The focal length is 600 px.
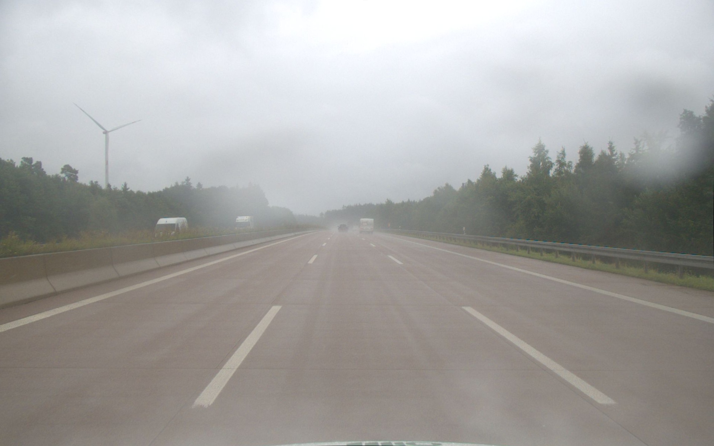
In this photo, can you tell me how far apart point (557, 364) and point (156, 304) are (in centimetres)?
746

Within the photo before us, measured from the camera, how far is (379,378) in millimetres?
6000

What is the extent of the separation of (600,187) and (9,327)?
57518 millimetres

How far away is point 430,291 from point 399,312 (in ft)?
10.7

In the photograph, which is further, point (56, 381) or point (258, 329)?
point (258, 329)

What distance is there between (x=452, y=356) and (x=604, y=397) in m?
1.91

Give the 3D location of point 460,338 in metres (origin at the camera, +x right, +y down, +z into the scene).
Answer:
(1.31, 1.52, 8.06)

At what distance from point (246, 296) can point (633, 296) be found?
27.5 feet

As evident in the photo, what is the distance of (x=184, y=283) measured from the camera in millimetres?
14898

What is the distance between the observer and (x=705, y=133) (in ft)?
139

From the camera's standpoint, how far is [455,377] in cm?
597

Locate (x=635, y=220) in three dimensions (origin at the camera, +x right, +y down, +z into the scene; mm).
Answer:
(21814, 125, 47982)

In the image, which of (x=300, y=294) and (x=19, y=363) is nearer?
(x=19, y=363)

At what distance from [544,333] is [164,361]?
5141 mm

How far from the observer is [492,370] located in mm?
6316

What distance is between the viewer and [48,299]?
11.6m

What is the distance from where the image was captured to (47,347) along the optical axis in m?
7.40

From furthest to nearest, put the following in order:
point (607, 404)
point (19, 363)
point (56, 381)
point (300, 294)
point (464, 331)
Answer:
point (300, 294)
point (464, 331)
point (19, 363)
point (56, 381)
point (607, 404)

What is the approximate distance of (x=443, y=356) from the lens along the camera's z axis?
7001 mm

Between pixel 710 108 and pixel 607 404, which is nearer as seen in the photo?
pixel 607 404

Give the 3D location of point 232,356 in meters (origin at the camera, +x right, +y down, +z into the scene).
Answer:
(-1.47, 1.49, 6.80)

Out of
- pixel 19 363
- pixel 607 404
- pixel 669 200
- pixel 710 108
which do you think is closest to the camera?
pixel 607 404

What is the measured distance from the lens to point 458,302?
38.7ft
